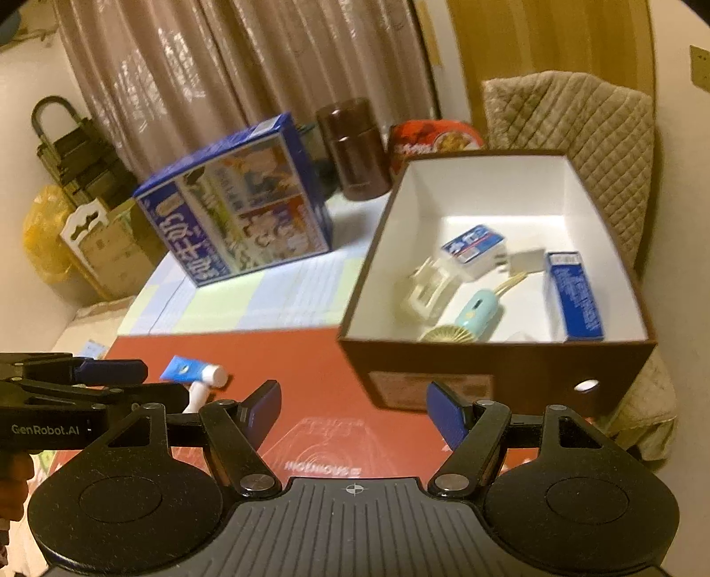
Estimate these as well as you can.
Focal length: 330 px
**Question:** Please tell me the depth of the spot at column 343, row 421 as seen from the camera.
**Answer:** about 32.8 cm

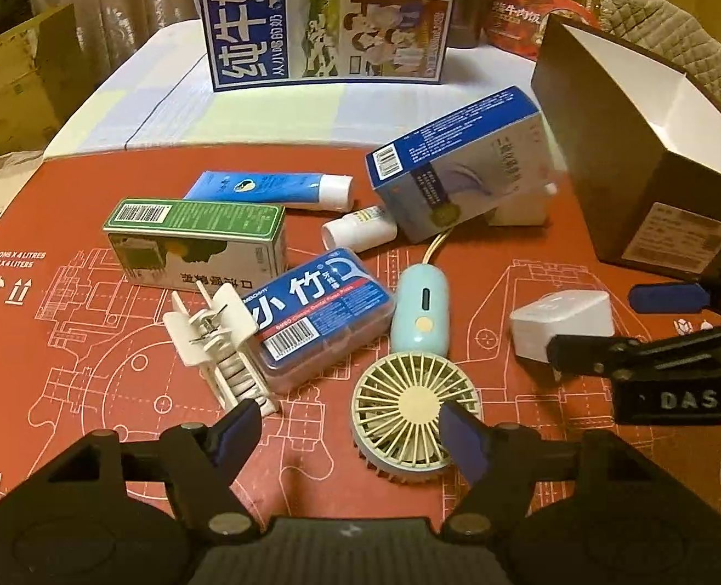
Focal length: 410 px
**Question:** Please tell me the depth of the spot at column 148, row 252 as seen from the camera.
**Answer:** about 23.0 cm

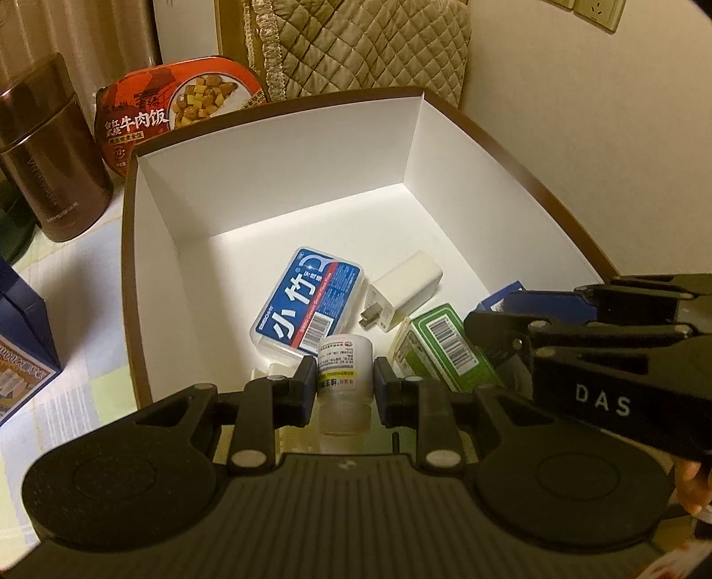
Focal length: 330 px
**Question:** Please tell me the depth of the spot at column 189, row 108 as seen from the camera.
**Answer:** about 28.0 cm

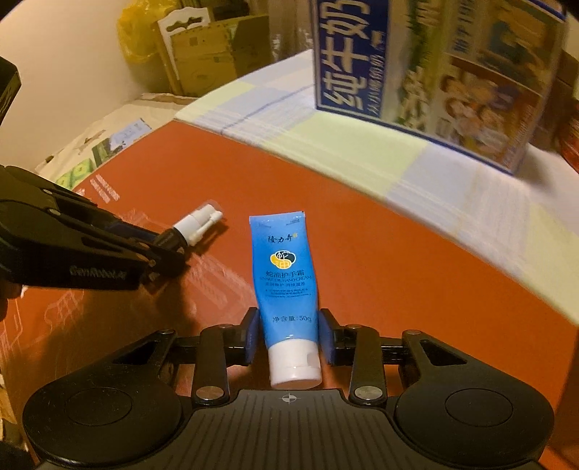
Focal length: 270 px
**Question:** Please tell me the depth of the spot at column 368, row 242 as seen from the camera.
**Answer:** about 20.4 cm

